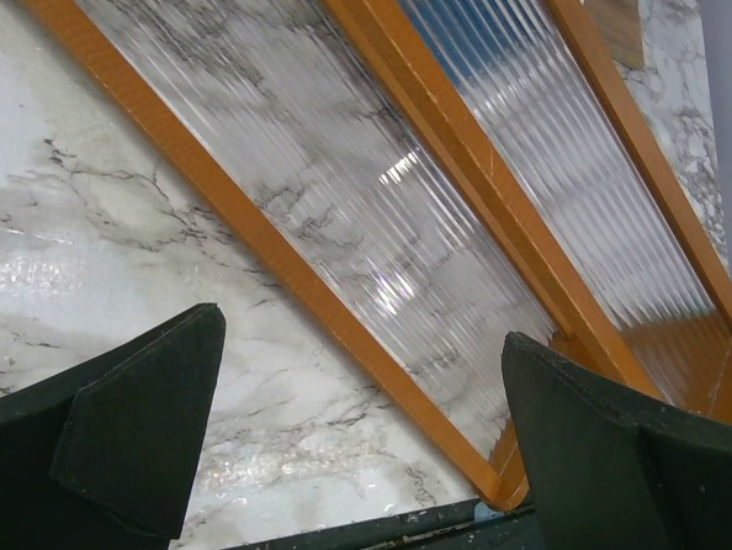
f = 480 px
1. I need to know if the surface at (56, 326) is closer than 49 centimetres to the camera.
yes
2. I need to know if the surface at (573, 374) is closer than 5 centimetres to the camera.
no
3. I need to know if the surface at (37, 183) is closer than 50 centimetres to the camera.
yes
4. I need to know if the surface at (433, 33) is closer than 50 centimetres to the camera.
yes
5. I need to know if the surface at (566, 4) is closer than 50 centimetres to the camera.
yes
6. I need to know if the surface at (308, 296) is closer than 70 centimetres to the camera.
yes
